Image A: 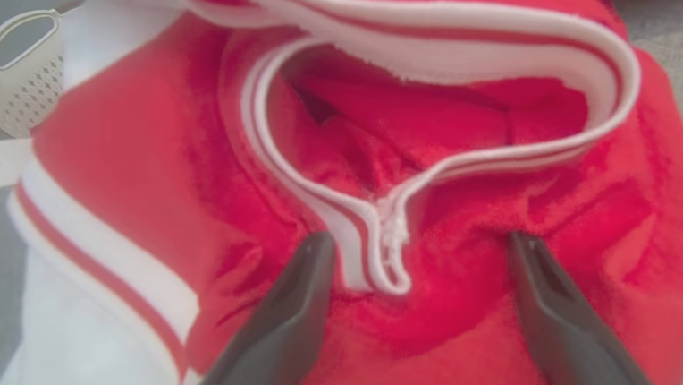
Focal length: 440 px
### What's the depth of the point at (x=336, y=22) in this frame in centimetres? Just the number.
7.6

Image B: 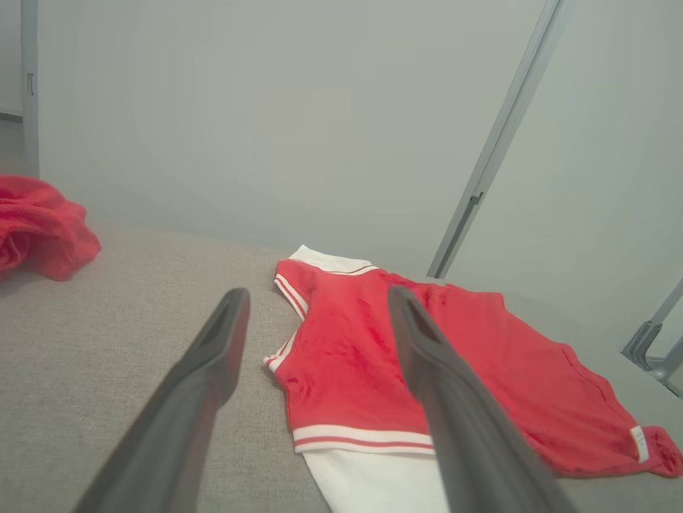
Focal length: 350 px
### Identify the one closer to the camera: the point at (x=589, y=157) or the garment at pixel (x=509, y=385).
garment at pixel (x=509, y=385)

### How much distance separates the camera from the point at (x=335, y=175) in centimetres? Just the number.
80.5

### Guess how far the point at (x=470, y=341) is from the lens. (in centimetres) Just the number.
42.2

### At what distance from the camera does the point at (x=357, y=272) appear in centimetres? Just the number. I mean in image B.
49.8

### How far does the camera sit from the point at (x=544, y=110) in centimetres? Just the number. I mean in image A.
9.0

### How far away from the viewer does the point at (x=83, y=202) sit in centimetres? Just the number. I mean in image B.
70.2

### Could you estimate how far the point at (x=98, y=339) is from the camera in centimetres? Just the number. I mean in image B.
25.6

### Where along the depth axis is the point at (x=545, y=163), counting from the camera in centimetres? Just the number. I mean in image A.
8.4

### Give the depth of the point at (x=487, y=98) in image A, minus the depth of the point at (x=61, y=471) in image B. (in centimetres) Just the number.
-8.1

